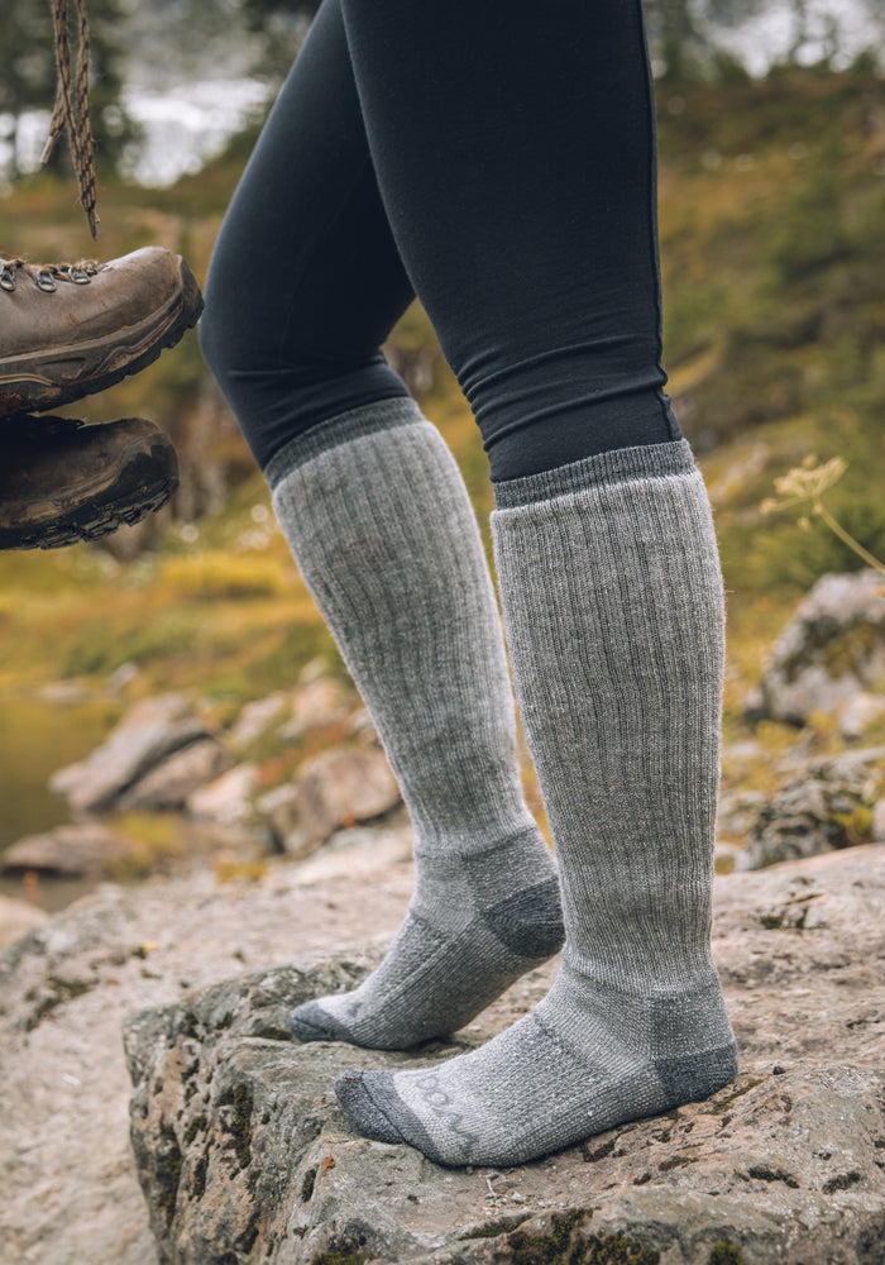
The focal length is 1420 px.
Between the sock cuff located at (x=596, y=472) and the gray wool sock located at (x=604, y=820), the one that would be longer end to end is the gray wool sock.
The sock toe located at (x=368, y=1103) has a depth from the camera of 89.9 cm.
